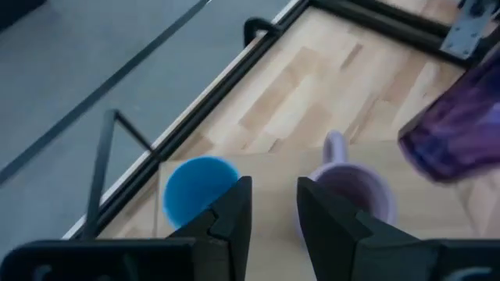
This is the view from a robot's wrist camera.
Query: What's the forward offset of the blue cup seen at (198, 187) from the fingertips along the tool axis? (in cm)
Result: Approximately 16.9 cm.
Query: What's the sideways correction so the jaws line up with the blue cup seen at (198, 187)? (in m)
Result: 0.074 m to the left.
